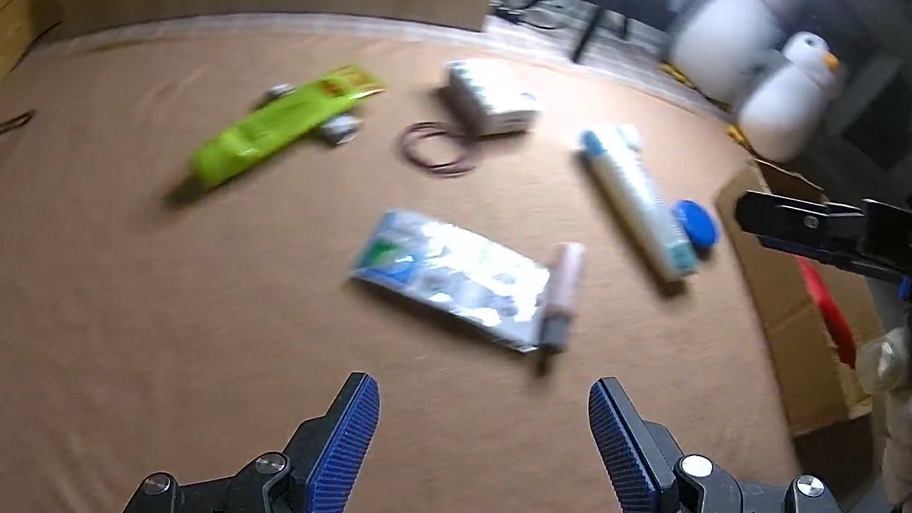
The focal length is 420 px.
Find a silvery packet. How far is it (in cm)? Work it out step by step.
Location: (448, 276)
Endpoints: (371, 236), (540, 311)
Span in pixels = sqrt((540 - 371)^2 + (311 - 236)^2) = 185 px
True span: about 11.2 cm
Distance from the camera = focal length * true span / span in pixels = 420 * 11.2 / 185 = 25.4 cm
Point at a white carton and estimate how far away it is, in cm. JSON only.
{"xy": [489, 97], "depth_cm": 31.1}
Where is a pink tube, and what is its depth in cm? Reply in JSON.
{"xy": [564, 297], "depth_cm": 24.4}
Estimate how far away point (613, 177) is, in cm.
32.0
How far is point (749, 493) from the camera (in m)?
0.06
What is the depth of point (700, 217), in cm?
34.1
